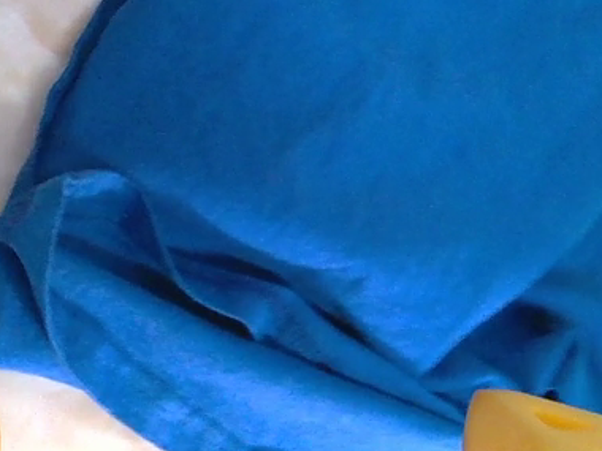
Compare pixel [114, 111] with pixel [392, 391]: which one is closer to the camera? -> That would be pixel [114, 111].
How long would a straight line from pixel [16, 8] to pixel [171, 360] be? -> 119mm or so.
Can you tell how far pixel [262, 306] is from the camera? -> Pixel [262, 306] sits about 218mm away.
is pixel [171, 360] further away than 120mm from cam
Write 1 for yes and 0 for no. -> 1
